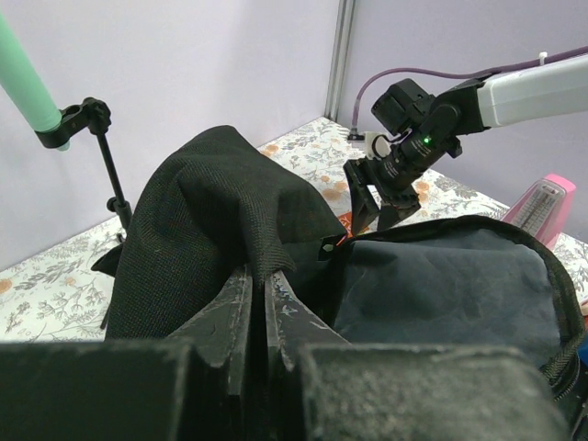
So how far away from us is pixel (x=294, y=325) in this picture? 9 cm
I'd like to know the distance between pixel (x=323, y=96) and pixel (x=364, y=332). 81 cm
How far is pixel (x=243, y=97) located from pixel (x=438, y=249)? 61 cm
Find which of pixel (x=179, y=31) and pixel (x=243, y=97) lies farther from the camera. pixel (x=243, y=97)
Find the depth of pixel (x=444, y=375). 3 cm
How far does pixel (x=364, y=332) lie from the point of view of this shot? 34 cm
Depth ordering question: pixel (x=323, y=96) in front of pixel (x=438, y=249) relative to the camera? no
